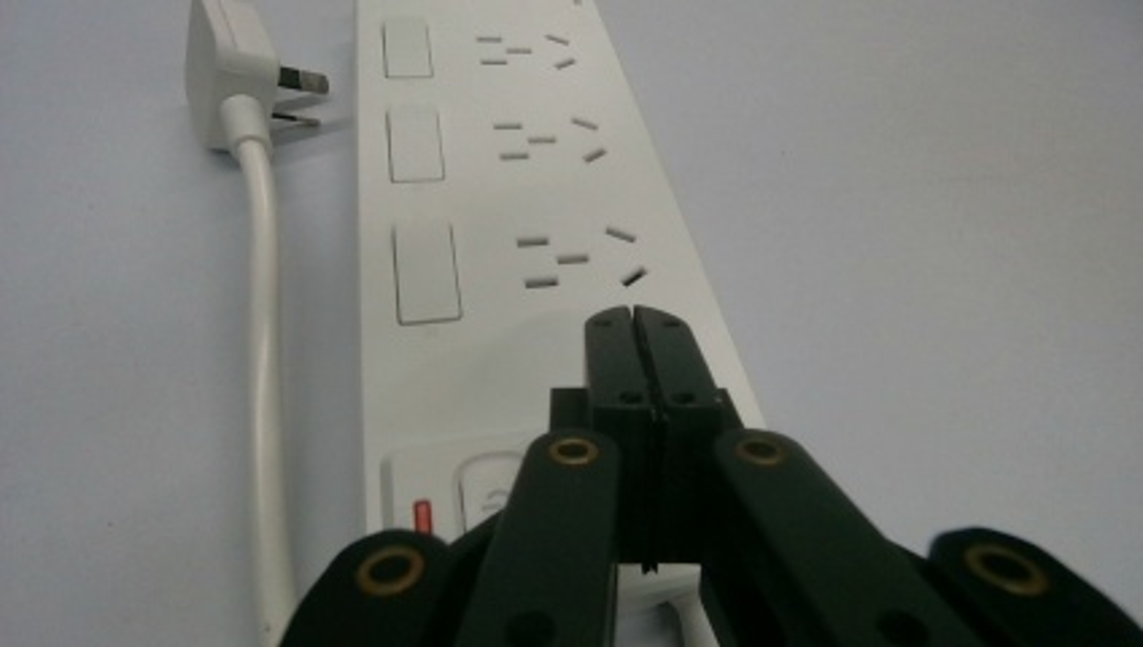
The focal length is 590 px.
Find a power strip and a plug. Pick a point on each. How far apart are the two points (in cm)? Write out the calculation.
Power strip: at (527, 235), depth ≈ 14.7 cm
Plug: at (235, 68), depth ≈ 15.9 cm
Offset in the image plane ≈ 9.4 cm
Depth offset = 15.9 - 14.7 = 1.2 cm
Straight-line distance = √(offset in the image plane² + depth offset²) = √(9.4² + 1.2²) = 9.5 cm
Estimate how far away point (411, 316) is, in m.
0.130
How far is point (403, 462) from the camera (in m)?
0.111
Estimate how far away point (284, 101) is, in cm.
19.0
